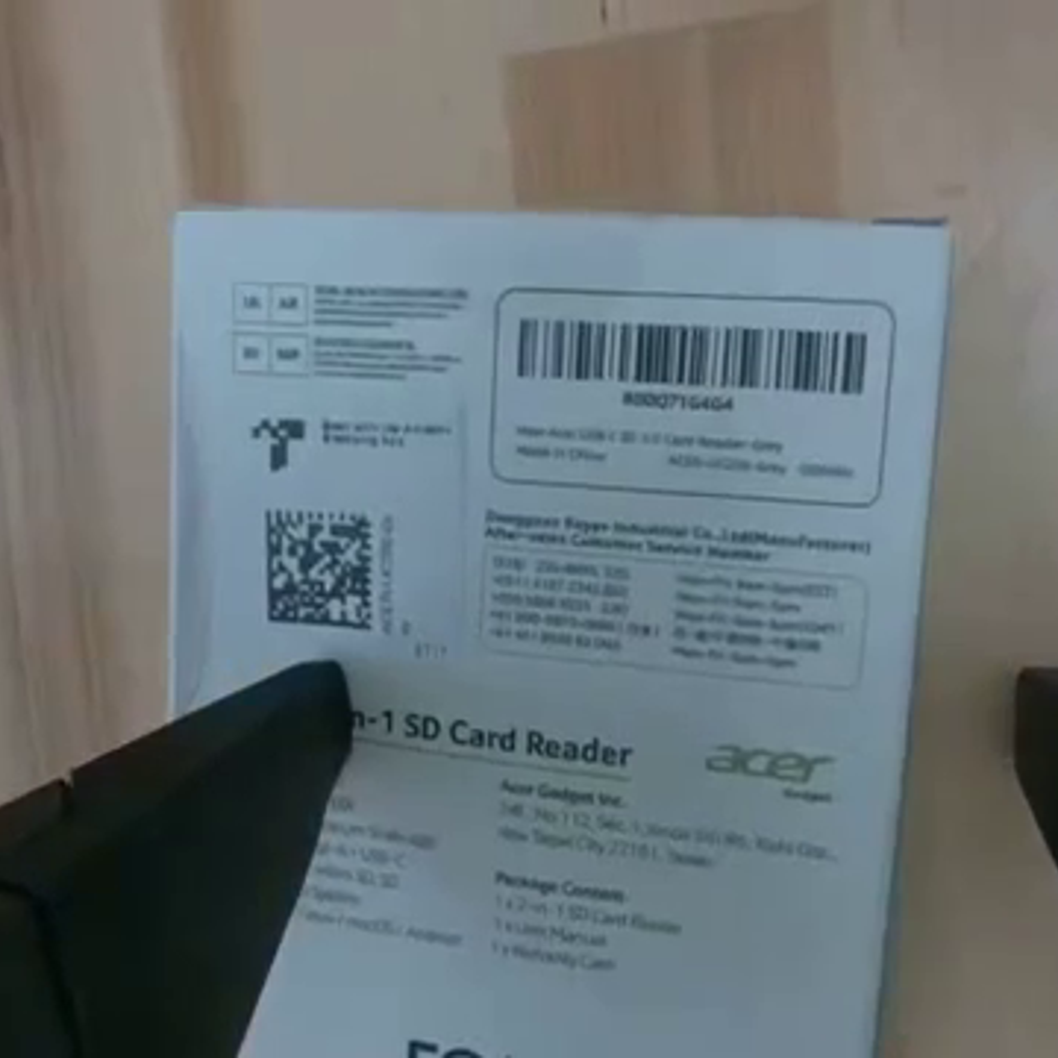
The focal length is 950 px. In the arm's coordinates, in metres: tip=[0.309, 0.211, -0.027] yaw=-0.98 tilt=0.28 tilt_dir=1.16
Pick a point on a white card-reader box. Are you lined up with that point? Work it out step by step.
White card-reader box: at (571, 559)
Where the gripper would land: (680, 692)
Gap right in the picture: about -0.011 m
Gap up in the picture: about 0.017 m
Picture right, in the arm's axes = (cos(yaw), sin(yaw)) = (cos(-0.98), sin(-0.98)) = (0.557, -0.830)
Picture up, in the arm's axes = (-sin(yaw), cos(yaw)) = (0.830, 0.557)
Move = gap right * picture right + gap up * picture up = -0.011 * (0.557, -0.830) + 0.017 * (0.830, 0.557) = (0.008, 0.019) m
Target = tip + move = (0.309, 0.211) + (0.008, 0.019) = (0.317, 0.230) m
Distance to move = sqrt(0.008^2 + 0.019^2) = 0.021 m
Lined up (within 0.02 m)? 0.021 >= 0.02, so no
